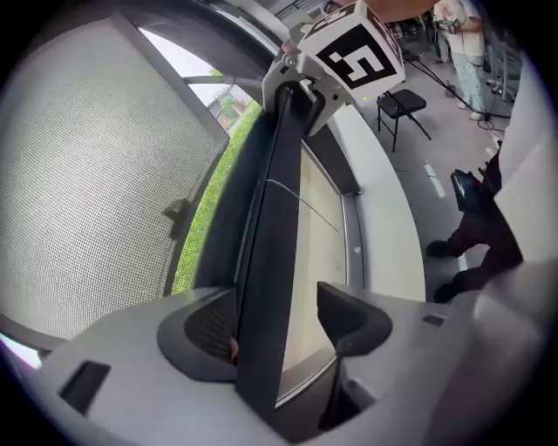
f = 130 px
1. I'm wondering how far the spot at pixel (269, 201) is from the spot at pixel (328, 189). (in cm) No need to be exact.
Around 69 centimeters.
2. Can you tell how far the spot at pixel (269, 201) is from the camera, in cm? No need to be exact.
Estimated at 12 centimeters.
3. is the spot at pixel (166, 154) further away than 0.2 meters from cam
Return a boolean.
true
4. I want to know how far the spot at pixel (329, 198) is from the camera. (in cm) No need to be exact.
Approximately 71 centimeters.
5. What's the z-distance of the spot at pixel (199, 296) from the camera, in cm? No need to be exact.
6 centimeters.
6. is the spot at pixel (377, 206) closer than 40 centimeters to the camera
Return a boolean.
false
